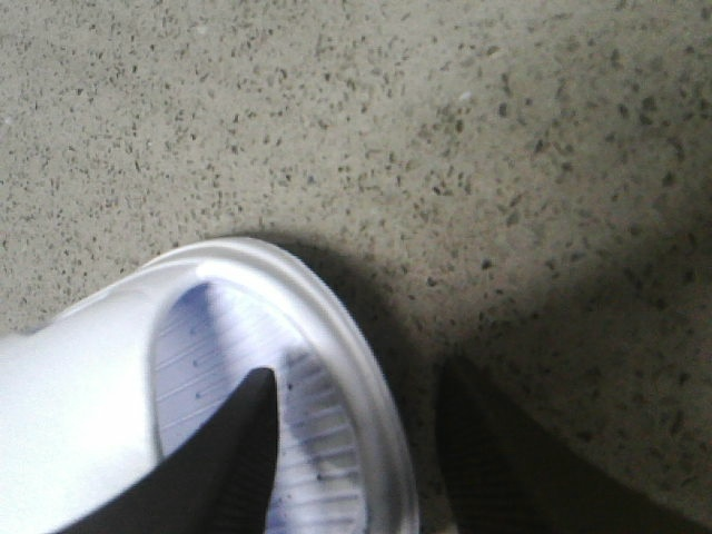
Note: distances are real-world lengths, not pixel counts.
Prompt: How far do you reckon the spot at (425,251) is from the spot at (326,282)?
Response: Around 1.2 inches

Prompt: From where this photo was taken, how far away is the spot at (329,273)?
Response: Around 5.8 inches

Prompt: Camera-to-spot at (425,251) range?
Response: Around 5.2 inches

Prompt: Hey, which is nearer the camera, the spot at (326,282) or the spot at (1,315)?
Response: The spot at (326,282)

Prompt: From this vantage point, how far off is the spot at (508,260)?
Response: Around 4.8 inches

